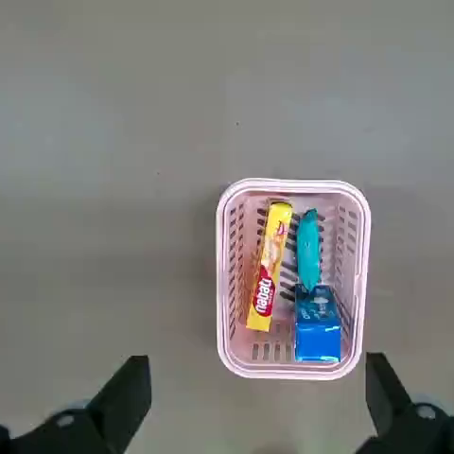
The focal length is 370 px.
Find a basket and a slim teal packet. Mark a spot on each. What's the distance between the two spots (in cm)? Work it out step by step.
Basket: pixel (289, 184), depth: about 46.4 cm
Slim teal packet: pixel (307, 246), depth: about 58.9 cm
Difference in the image plane: about 9.0 cm
Depth difference = 58.9 - 46.4 = 12.5 cm
Straight-line distance = sqrt(difference in the image plane^2 + depth difference^2) = sqrt(9.0^2 + 12.5^2) = 15.4 cm
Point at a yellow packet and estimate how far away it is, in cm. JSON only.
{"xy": [269, 266], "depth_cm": 54.2}
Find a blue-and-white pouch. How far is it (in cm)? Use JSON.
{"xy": [317, 326], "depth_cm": 47.9}
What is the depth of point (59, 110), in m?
0.596
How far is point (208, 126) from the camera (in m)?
0.601
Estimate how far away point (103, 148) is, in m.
0.607
